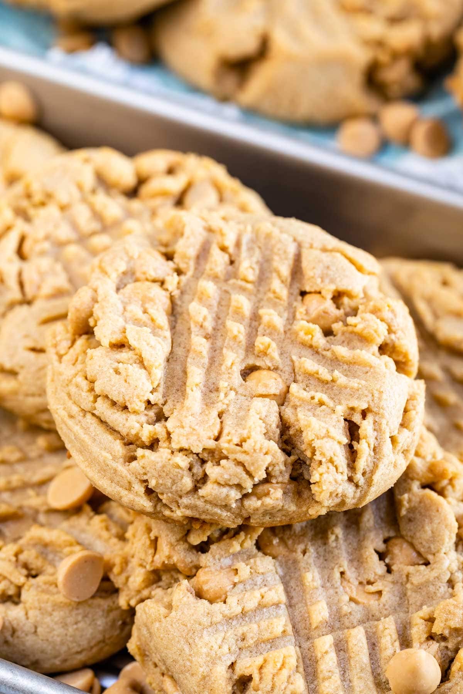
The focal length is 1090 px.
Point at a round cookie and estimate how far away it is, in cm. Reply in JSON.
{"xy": [236, 372], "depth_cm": 21.2}
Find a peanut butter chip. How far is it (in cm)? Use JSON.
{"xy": [80, 575], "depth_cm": 22.9}
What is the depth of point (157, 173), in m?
0.284
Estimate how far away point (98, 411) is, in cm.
21.1
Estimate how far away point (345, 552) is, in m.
0.223
